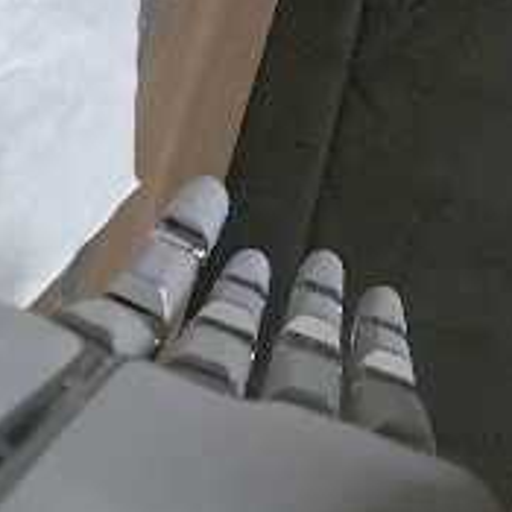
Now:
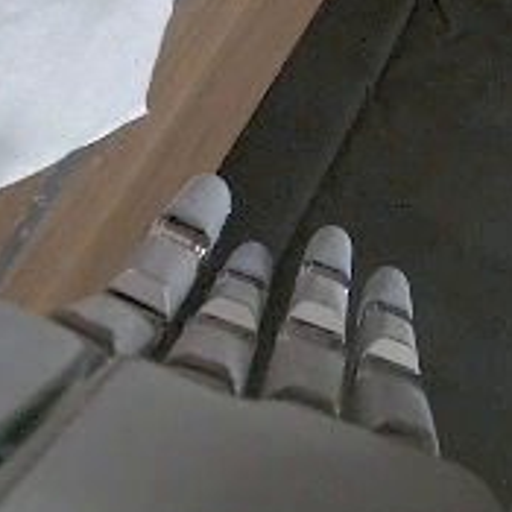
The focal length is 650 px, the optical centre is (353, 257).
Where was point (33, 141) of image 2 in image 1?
[41, 255]
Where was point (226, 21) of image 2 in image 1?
[190, 66]
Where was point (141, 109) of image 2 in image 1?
[134, 182]
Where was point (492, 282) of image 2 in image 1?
[511, 231]
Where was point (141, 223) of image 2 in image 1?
hidden
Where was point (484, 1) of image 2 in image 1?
out of view
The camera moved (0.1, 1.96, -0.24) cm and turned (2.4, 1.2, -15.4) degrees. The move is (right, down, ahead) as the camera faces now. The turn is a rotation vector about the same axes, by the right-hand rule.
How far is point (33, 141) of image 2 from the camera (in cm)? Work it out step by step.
In image 1: (41, 255)
Lens distortion: small, but non-square pixels can throw off triangulation
Depth by eye: about 26.3 cm
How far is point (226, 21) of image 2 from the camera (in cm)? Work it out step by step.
In image 1: (190, 66)
Lens distortion: small, but non-square pixels can throw off triangulation
Depth by eye: about 40.0 cm
